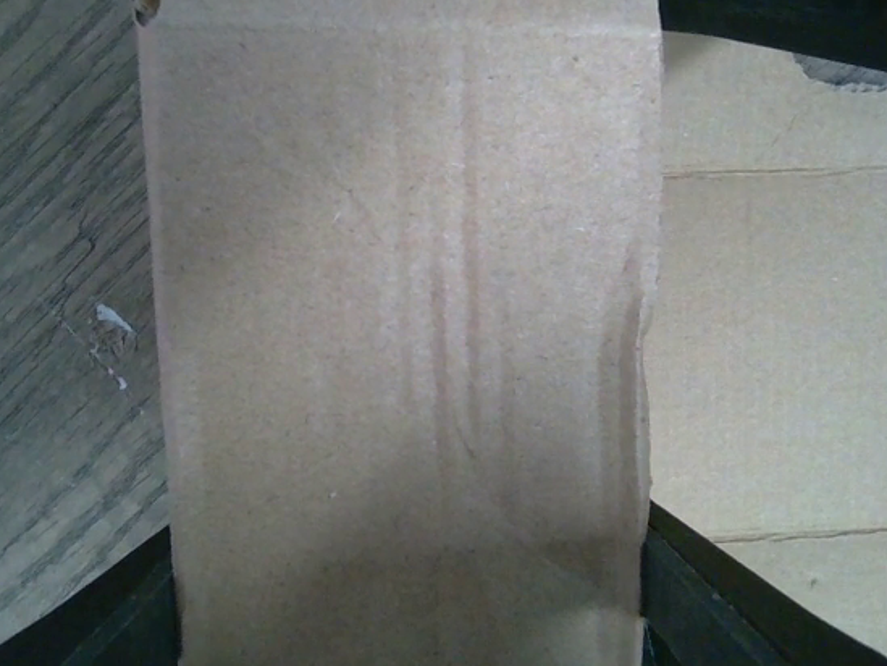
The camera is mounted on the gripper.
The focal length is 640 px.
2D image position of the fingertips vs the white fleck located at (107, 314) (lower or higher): lower
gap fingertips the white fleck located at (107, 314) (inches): 4.5
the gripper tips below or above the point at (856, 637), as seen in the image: above
